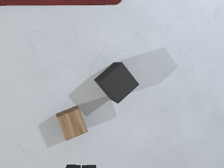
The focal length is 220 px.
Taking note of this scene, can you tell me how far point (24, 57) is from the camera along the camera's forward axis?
0.899ft

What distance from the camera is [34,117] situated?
284mm

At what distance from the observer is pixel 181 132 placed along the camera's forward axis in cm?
35.2

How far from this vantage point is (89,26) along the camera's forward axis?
0.295m

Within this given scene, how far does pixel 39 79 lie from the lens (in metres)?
0.282

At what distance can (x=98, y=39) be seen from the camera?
0.300m

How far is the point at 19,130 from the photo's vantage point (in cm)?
28.0
